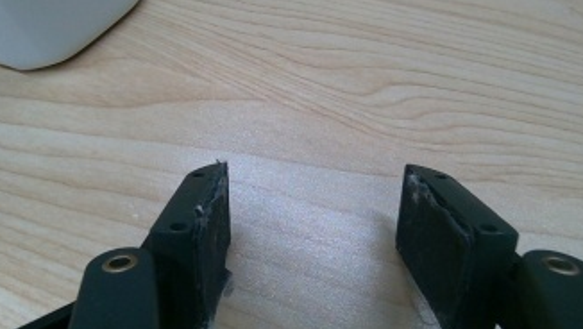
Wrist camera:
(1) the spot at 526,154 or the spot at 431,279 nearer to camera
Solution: The spot at 431,279
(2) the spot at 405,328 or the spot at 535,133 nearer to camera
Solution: The spot at 405,328
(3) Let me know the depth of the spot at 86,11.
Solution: 14.0 cm
